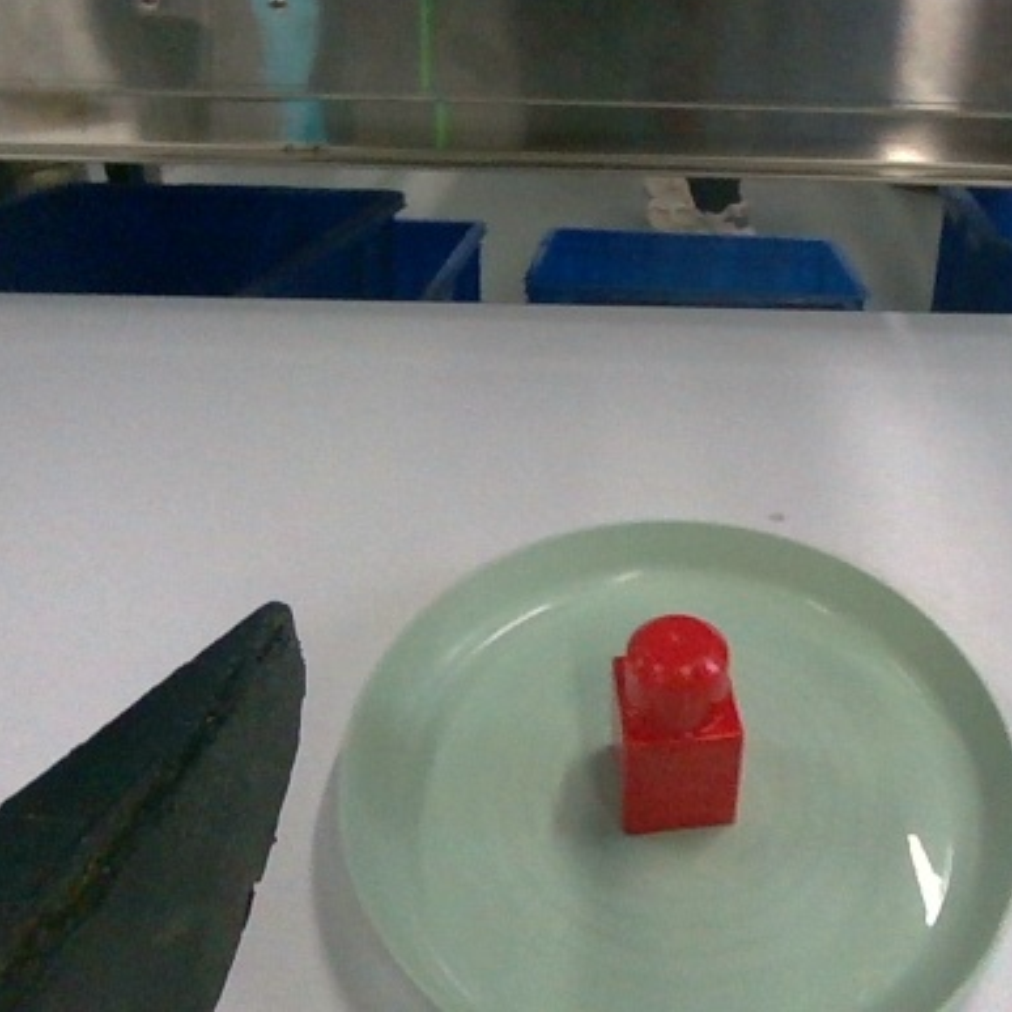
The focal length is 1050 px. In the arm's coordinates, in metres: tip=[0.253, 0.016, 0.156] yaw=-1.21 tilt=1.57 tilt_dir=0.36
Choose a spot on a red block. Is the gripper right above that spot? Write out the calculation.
Red block: pixel (675, 728)
Spot straight below the gripper: below the image
Gap right in the image: about 0.000 m
Gap up in the image: about 0.112 m
Image right, in the arm's axes = (cos(yaw), sin(yaw)) = (cos(-1.21), sin(-1.21)) = (0.353, -0.936)
Image up, in the arm's axes = (-sin(yaw), cos(yaw)) = (0.936, 0.353)
Move = gap right * image right + gap up * image up = 0.000 * (0.353, -0.936) + 0.112 * (0.936, 0.353) = (0.105, 0.040) m
Goal = tip + move = (0.253, 0.016) + (0.105, 0.040) = (0.358, 0.056) m
Length of the move = sqrt(0.105^2 + 0.040^2) = 0.112 m
Lined up (within 0.02 m)? 0.112 >= 0.02, so no
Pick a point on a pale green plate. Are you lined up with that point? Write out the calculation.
Pale green plate: pixel (885, 806)
Spot straight below the gripper: below the image
Gap right in the image: about 0.059 m
Gap up in the image: about 0.119 m
Image right, in the arm's axes = (cos(yaw), sin(yaw)) = (cos(-1.21), sin(-1.21)) = (0.353, -0.936)
Image up, in the arm's axes = (-sin(yaw), cos(yaw)) = (0.936, 0.353)
Move = gap right * image right + gap up * image up = 0.059 * (0.353, -0.936) + 0.119 * (0.936, 0.353) = (0.132, -0.013) m
Goal = tip + move = (0.253, 0.016) + (0.132, -0.013) = (0.385, 0.003) m
Length of the move = sqrt(0.132^2 + (-0.013)^2) = 0.133 m
Lined up (within 0.02 m)? 0.133 >= 0.02, so no
